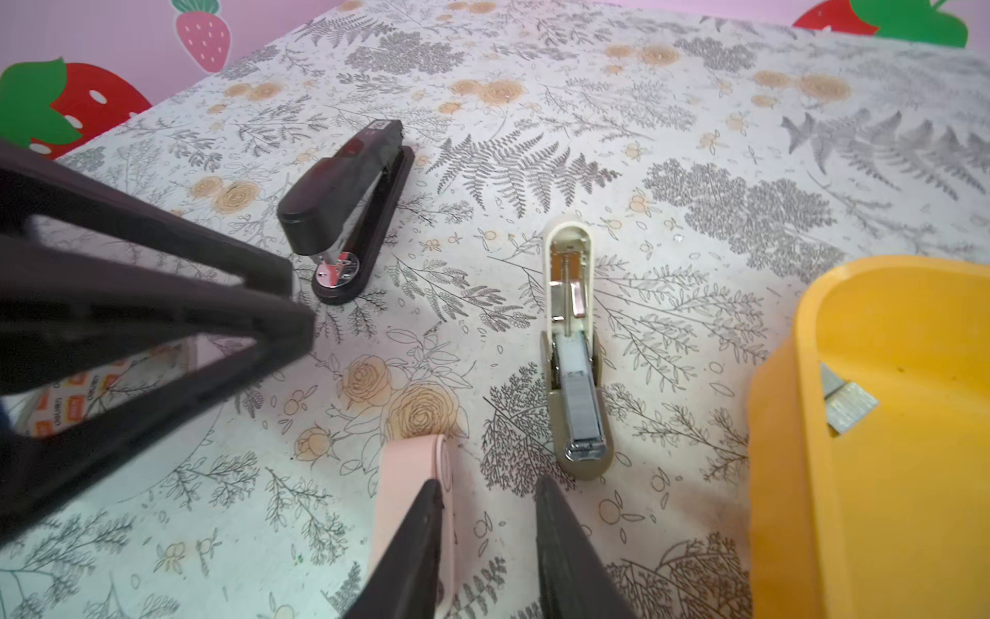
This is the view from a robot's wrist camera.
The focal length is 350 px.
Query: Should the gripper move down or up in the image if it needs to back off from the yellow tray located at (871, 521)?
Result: up
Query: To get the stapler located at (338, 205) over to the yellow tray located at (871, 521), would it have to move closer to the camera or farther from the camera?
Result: closer
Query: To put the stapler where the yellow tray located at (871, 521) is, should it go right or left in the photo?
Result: right
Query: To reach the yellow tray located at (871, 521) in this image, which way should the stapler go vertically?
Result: down
